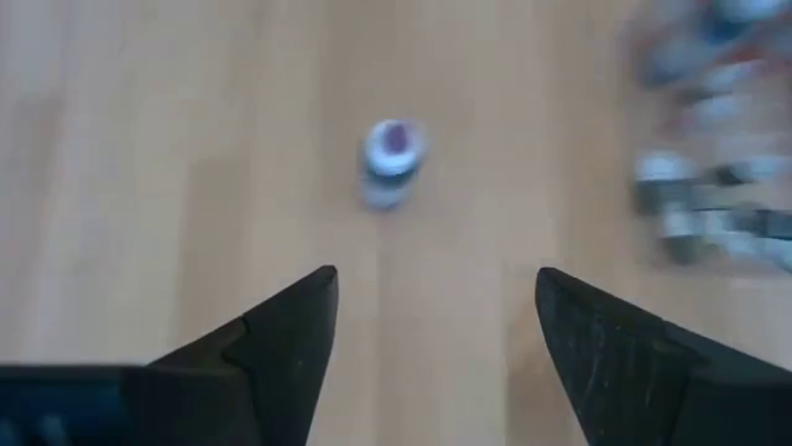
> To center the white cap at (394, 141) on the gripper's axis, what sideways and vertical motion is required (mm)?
Left by 11 millimeters, up by 21 millimeters
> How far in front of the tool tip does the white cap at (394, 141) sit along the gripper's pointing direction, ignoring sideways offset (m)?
0.119 meters
